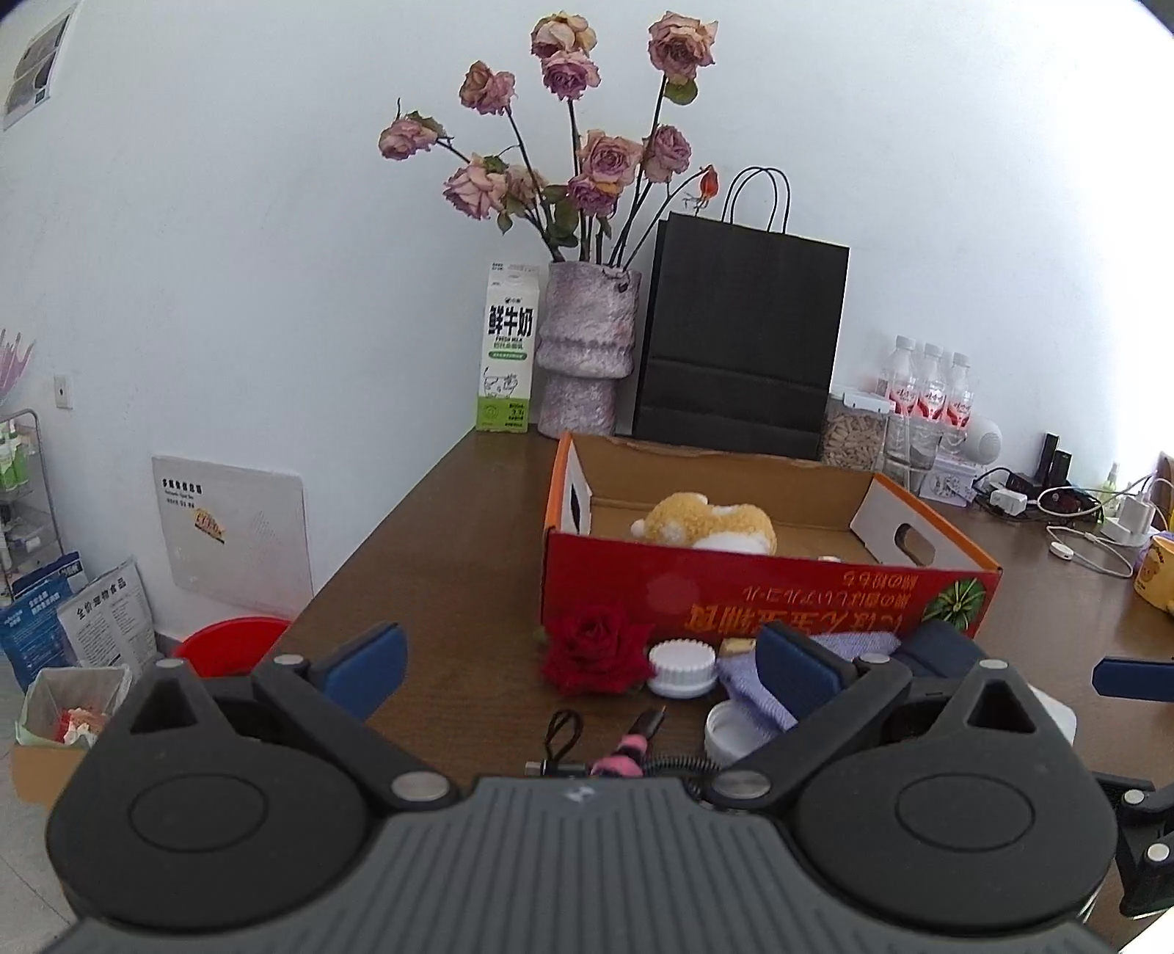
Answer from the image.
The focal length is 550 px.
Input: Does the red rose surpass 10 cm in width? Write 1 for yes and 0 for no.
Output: 0
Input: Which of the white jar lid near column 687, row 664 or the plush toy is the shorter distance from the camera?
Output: the white jar lid
